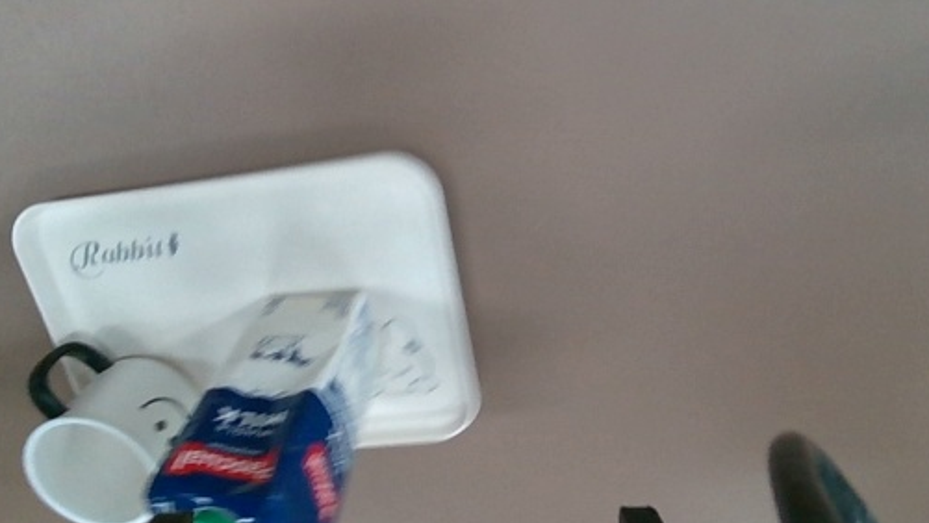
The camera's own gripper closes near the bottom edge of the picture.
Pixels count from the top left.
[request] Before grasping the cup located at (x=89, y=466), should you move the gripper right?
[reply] No.
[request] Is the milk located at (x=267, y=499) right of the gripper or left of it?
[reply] Left.
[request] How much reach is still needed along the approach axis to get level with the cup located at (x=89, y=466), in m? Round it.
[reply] 0.33 m.
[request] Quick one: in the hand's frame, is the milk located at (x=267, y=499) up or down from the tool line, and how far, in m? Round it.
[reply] 0.07 m down.
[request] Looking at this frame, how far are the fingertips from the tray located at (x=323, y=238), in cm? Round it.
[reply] 34 cm.
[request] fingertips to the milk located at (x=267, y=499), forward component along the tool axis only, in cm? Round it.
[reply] 15 cm.
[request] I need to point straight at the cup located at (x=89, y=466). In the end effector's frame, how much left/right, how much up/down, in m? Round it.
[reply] 0.25 m left; 0.13 m down.
